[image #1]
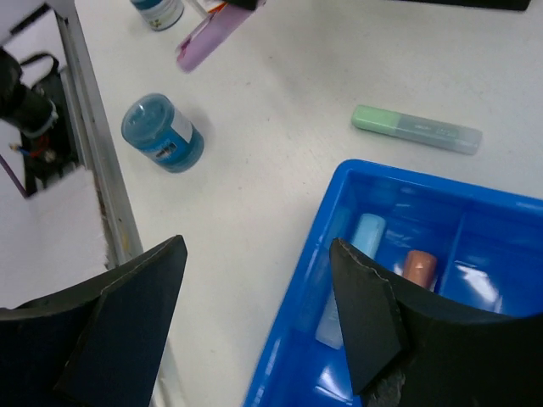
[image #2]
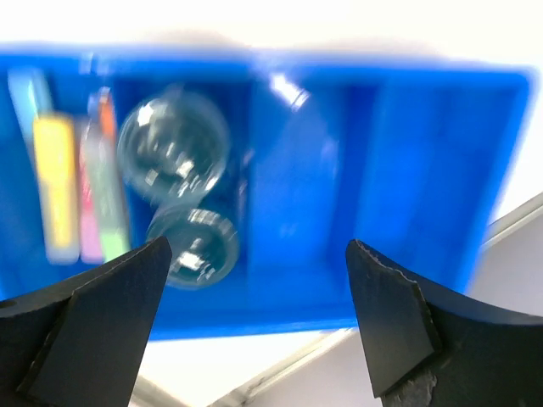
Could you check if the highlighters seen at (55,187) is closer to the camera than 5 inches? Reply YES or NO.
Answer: NO.
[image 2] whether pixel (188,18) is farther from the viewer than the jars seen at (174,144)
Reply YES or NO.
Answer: YES.
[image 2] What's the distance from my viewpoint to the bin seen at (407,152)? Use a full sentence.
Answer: The bin seen at (407,152) lies at roughly 11.8 inches from the camera.
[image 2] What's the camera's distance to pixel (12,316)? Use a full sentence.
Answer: Seen from the camera, pixel (12,316) lies at a depth of 2.4 inches.
